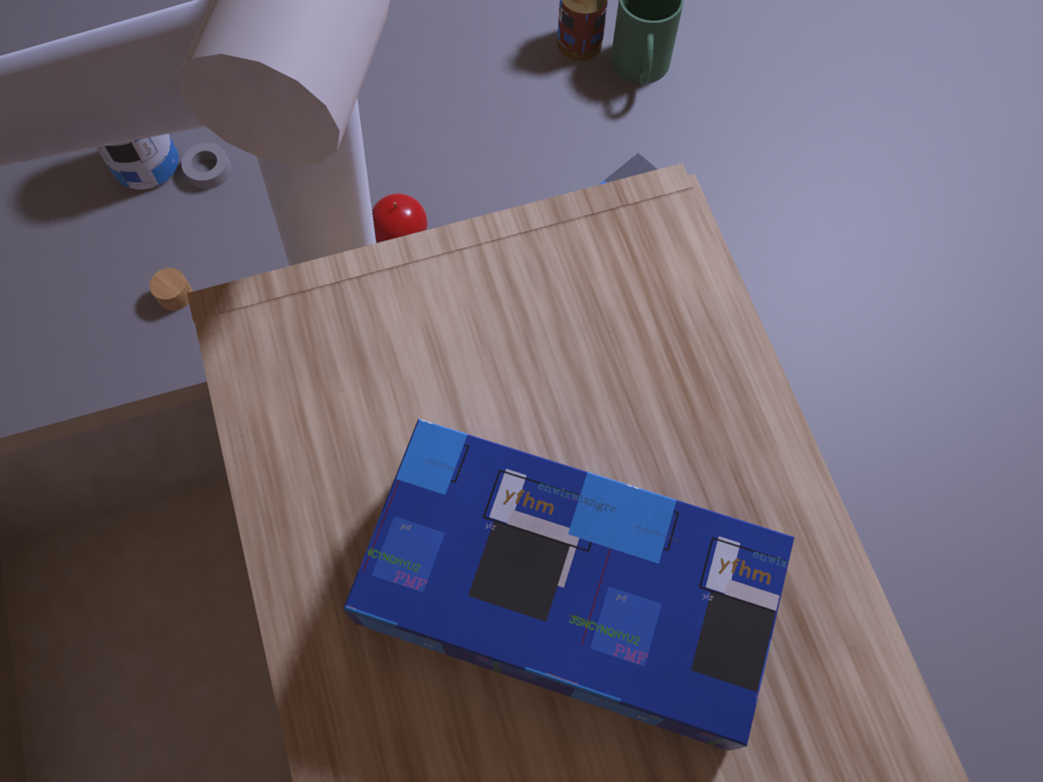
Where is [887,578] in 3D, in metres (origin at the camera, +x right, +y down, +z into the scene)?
(0.394, 0.201, 1.075)

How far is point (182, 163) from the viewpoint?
4.079ft

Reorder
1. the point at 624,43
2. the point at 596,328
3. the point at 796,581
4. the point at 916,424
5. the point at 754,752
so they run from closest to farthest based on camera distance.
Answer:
the point at 754,752 < the point at 796,581 < the point at 596,328 < the point at 916,424 < the point at 624,43

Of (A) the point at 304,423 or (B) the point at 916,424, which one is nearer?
(A) the point at 304,423

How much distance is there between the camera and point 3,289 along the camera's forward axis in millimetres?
1195

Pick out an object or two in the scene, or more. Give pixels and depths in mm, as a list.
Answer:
- cylinder [170, 288]: 1165 mm

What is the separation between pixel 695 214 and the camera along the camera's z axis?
47.4 centimetres

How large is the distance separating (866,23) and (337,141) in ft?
3.819

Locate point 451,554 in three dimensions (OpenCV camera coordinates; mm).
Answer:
(-26, 62, 376)

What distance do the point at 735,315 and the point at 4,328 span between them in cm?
100.9

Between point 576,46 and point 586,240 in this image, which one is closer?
point 586,240

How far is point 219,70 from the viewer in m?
0.395

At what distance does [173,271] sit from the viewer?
117.4cm

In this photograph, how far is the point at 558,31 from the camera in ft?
4.334

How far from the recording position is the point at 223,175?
4.093 feet

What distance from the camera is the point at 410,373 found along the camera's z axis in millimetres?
441

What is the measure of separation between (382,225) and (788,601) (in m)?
0.859

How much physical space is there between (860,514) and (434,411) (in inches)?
31.27
